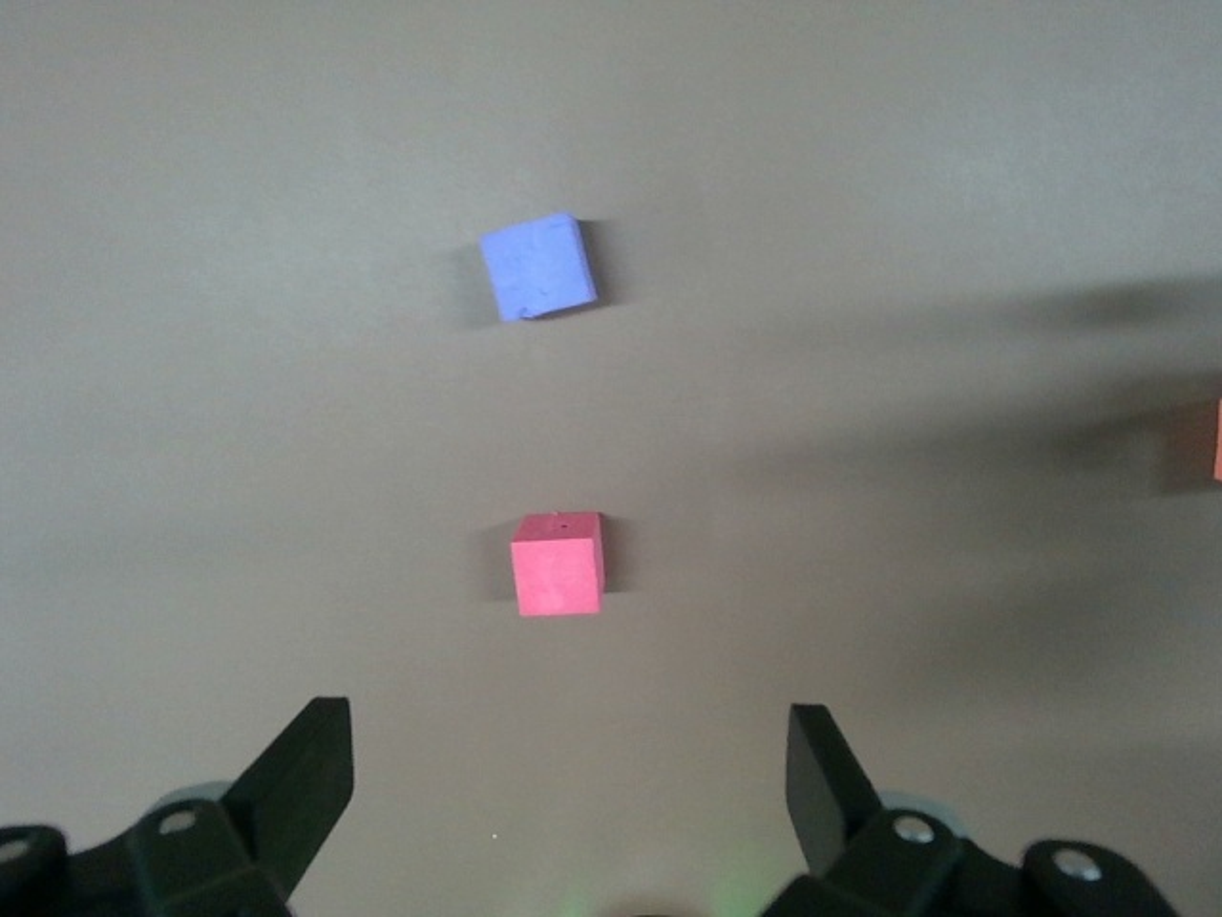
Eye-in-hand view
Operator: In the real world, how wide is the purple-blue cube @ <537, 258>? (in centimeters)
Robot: 6.5
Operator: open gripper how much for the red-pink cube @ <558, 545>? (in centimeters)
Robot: 6.4
